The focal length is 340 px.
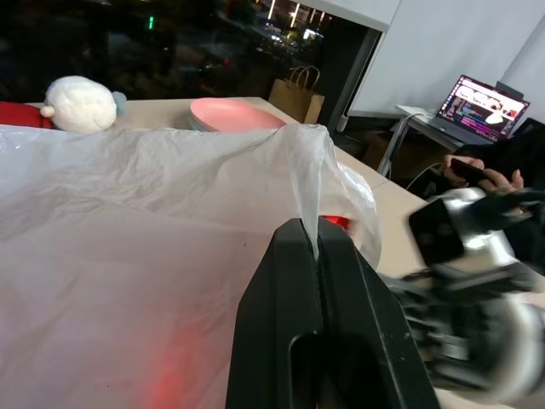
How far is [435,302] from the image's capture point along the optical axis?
16.1 centimetres

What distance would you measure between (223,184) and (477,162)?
0.911m

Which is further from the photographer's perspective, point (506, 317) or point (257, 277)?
point (506, 317)

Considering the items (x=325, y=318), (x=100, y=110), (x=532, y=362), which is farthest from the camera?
(x=100, y=110)

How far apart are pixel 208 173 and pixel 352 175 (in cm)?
5.4

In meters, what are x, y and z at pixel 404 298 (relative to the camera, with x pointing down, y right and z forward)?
(0.046, 0.066, 0.164)

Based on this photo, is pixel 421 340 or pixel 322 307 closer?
pixel 322 307

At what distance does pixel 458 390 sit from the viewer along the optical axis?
0.161 metres

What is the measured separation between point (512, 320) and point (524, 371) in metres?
0.022

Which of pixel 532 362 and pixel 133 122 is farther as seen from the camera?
pixel 133 122

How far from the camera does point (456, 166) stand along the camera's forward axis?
847 millimetres

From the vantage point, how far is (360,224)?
0.113m

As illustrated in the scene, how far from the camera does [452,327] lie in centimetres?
16.2

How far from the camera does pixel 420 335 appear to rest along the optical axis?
16.0 centimetres

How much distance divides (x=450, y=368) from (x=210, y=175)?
14.2cm

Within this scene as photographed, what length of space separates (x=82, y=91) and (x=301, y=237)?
465mm

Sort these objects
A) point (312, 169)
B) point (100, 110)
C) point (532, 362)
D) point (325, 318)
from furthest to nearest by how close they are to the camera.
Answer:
point (100, 110)
point (532, 362)
point (312, 169)
point (325, 318)

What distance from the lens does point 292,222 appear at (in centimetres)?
8.2

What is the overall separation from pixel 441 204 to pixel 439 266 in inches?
1.40

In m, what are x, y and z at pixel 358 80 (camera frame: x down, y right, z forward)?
(-0.498, 0.351, 1.341)

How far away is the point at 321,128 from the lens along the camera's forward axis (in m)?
0.113

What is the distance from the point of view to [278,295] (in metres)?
0.060

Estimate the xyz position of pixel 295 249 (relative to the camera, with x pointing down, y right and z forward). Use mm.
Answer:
(9, 5, 71)
